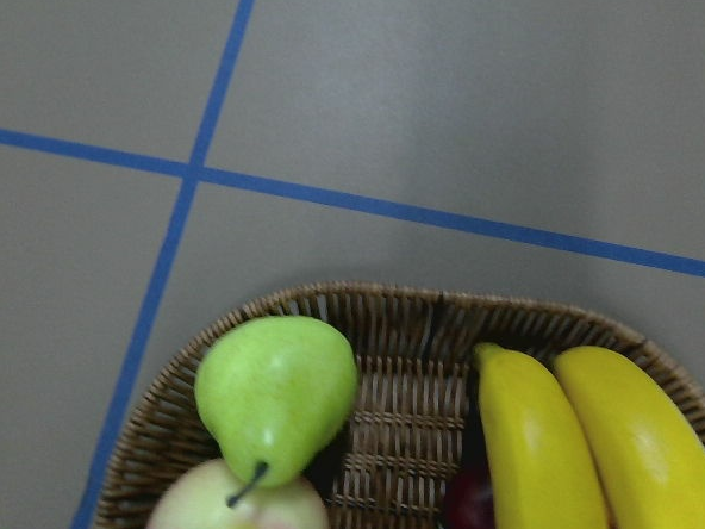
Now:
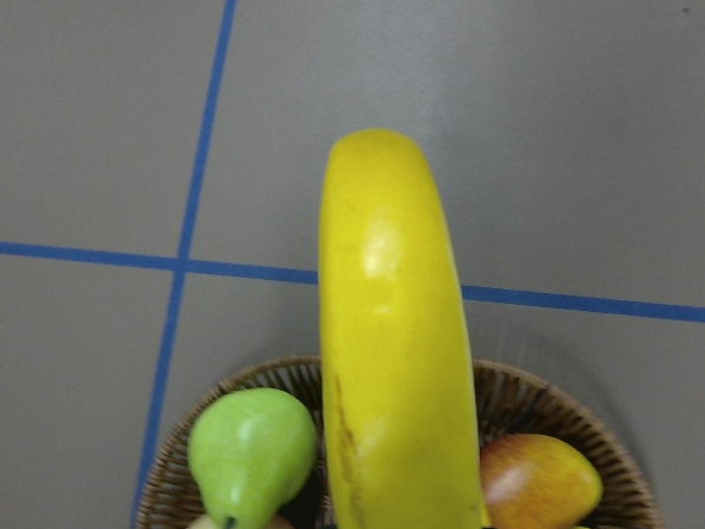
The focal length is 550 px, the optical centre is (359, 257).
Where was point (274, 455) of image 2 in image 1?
[321, 391]
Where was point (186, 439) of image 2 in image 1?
[190, 370]
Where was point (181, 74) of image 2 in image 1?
out of view
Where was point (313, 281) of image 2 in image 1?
[353, 210]
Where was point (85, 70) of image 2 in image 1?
out of view
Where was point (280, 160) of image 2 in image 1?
[326, 68]
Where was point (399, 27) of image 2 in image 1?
out of view
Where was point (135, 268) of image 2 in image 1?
[133, 167]
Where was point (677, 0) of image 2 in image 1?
out of view
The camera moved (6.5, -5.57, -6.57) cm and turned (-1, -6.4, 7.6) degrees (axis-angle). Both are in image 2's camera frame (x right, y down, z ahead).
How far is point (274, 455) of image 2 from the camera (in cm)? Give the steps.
Same point in image 1: (321, 391)
Lens distortion: small
With the camera's turn undone = (321, 391) rotated by (1, 6.4, -7.6) degrees = (400, 381)
Parallax in x = 400 - 274 = 126 px
Pixels from centre = 400 - 359 = 41 px
Depth = (focal length * move right - pixels from centre * move ahead) / parallax = (550 * 6.5 - 41 * (-6.57)) / 126 = (3575 - (-269.37)) / 126 = 3844.37 / 126 = 30.5 cm
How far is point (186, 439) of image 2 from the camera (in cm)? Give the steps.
Same point in image 1: (190, 370)
Lens distortion: small
With the camera's turn undone = (190, 370) rotated by (1, 6.4, -7.6) degrees = (271, 374)
Parallax in x = 271 - 186 = 85 px
Pixels from centre = 271 - 359 = -88 px
Depth = (focal length * move right - pixels from centre * move ahead) / parallax = (550 * 6.5 - (-88) * (-6.57)) / 85 = (3575 - 578.16) / 85 = 2996.84 / 85 = 35.3 cm
